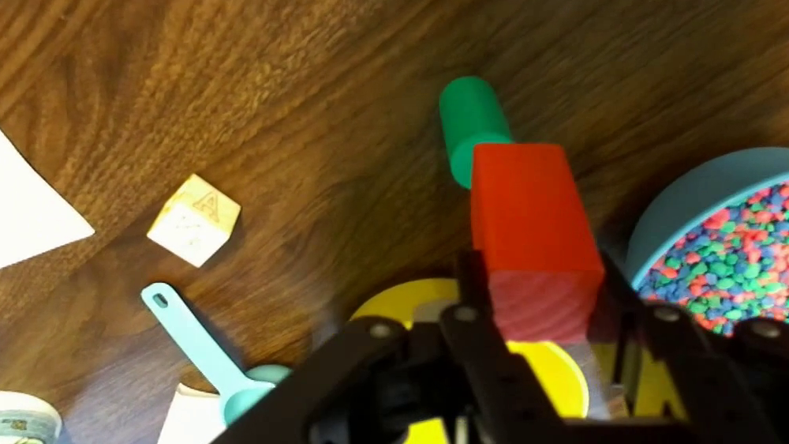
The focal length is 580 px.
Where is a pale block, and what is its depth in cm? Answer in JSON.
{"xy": [194, 223], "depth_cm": 29.3}
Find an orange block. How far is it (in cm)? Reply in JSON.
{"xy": [534, 240], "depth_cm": 15.1}
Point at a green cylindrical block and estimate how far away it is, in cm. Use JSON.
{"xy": [474, 124], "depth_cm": 24.2}
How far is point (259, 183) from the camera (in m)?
0.313
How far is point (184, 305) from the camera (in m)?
0.351
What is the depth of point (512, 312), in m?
0.152
